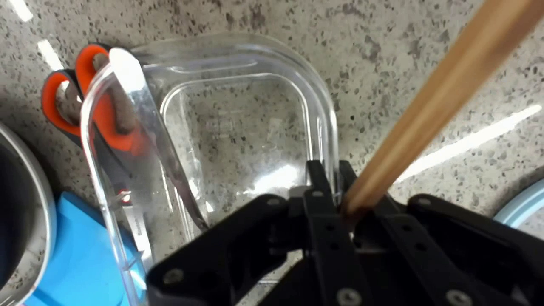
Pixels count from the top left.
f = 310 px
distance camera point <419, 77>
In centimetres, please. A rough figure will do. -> Somewhere near 20 centimeters.
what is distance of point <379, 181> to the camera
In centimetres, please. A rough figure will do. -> 11 centimeters or so.
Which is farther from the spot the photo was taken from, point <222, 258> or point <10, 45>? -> Point <10, 45>, it's more distant.
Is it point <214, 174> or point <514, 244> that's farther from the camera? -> Point <214, 174>.
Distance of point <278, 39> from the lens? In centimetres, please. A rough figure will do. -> Point <278, 39> sits about 21 centimeters away.
